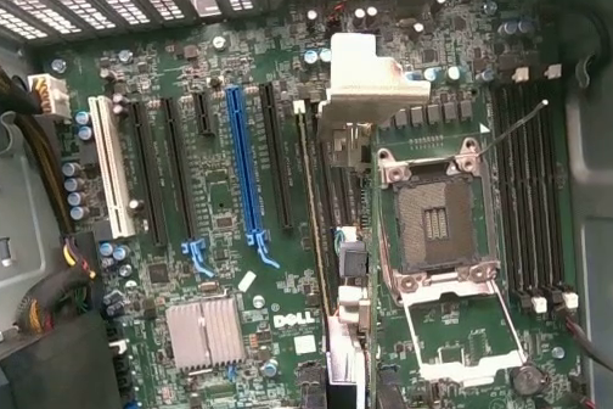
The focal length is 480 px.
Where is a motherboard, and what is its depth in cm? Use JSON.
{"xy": [247, 230], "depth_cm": 30.3}
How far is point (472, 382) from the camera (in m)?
0.270
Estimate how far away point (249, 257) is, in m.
0.310
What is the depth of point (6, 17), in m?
0.247
